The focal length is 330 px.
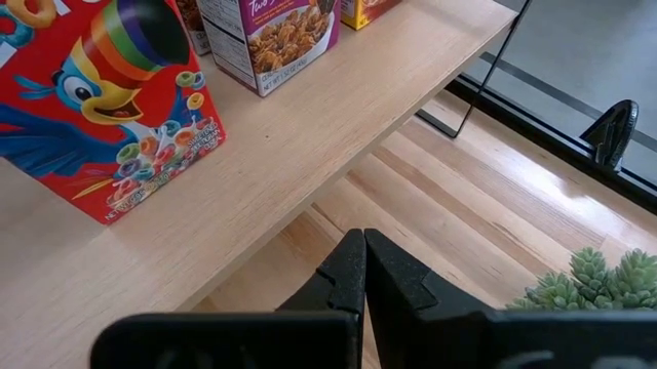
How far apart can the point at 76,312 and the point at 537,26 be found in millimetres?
2193

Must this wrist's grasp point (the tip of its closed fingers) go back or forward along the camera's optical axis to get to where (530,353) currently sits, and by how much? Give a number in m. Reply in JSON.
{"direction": "back", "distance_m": 0.074}

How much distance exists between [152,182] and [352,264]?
122mm

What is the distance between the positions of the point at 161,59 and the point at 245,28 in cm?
5.0

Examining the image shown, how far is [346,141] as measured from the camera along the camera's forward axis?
183 millimetres

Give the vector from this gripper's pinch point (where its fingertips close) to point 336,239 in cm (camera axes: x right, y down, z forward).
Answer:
(-0.9, 3.2, 20.0)

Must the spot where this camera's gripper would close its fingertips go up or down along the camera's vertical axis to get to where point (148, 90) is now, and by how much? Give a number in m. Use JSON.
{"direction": "up", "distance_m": 0.055}

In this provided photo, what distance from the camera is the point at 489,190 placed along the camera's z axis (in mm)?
341

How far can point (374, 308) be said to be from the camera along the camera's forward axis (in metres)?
0.087

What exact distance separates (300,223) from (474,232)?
0.542 ft

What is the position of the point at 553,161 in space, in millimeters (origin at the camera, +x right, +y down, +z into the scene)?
(238, -25, 360)

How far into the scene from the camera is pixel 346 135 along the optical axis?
185 millimetres

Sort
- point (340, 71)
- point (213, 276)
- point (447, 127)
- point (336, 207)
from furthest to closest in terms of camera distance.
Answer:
point (447, 127) → point (336, 207) → point (340, 71) → point (213, 276)

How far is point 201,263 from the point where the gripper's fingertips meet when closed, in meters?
0.080

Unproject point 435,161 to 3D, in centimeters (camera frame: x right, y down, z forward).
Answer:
(10.8, -2.5, 35.7)

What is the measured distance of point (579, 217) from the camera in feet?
1.071

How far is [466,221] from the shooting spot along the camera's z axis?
322 mm

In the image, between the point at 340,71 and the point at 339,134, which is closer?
the point at 339,134

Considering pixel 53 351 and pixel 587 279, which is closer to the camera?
pixel 53 351

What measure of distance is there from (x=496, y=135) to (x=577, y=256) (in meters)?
0.203

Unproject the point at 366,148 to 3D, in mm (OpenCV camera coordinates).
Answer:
(18, -20, 185)

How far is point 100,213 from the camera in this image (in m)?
0.145

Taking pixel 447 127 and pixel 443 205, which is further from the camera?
pixel 447 127

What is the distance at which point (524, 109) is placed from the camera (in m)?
0.374

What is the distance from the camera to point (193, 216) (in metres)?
0.158

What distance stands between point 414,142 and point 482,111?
0.099 m

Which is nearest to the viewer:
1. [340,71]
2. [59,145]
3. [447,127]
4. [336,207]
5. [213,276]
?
[59,145]
